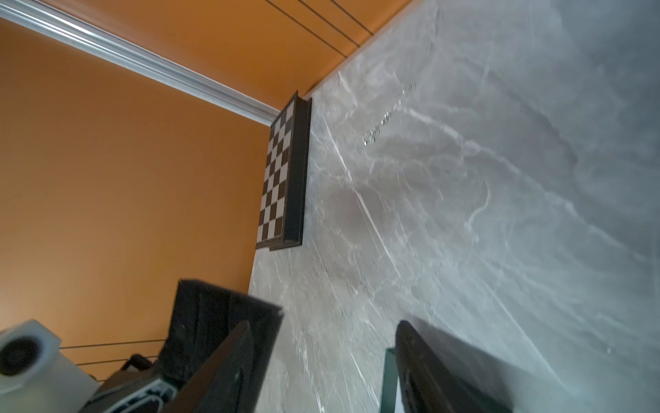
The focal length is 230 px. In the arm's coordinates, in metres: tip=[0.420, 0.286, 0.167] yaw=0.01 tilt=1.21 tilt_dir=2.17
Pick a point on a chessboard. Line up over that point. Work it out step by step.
Chessboard: pixel (282, 174)
Where the gripper would land: (493, 327)
Error right in the picture ≈ -0.307 m
Error up in the picture ≈ 0.255 m
Picture right, in the arm's axes = (cos(yaw), sin(yaw)) = (cos(0.01), sin(0.01)) = (1.000, 0.010)
Picture up, in the arm's axes = (-sin(yaw), cos(yaw)) = (-0.010, 1.000)
Move = error right × picture right + error up × picture up = -0.307 × (1.000, 0.010) + 0.255 × (-0.010, 1.000) = (-0.310, 0.252) m
Goal = tip + move = (0.420, 0.286) + (-0.310, 0.252) = (0.110, 0.538) m
Distance to move = √((-0.310)² + 0.252²) = 0.400 m
Lined up to begin with (within 0.02 m)? 0.400 ≥ 0.02, so no
